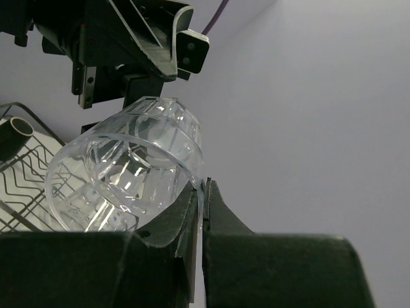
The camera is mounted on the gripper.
Query: The rack at (26, 194) and the spot at pixel (188, 166): which of them is farther from the lens?
Result: My answer is the rack at (26, 194).
Query: Give me the depth of the spot at pixel (216, 37).
Result: Somewhere near 86.3 cm.
Query: Checking: how far is the rack at (26, 194) from the spot at pixel (237, 187)?
Result: Around 51.3 cm.
Query: how about the spot at pixel (45, 155), is it farther than 100 cm from the camera
Yes or no?
Result: no
Query: quick q: the spot at pixel (198, 178) farther from cam than the spot at pixel (377, 53)? Yes or no?
Result: no
Query: camera to the spot at pixel (237, 187) distance pls
Result: I'd say 72.8 cm.
Query: depth of the spot at pixel (348, 129)
Result: 64.5 cm or so.
